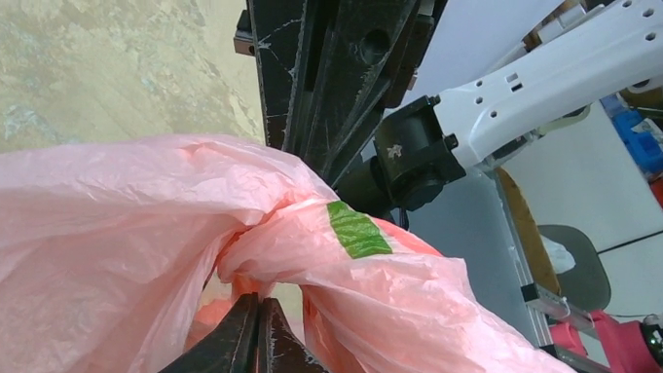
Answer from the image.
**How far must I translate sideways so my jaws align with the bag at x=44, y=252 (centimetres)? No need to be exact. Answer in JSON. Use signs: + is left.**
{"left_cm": 6}

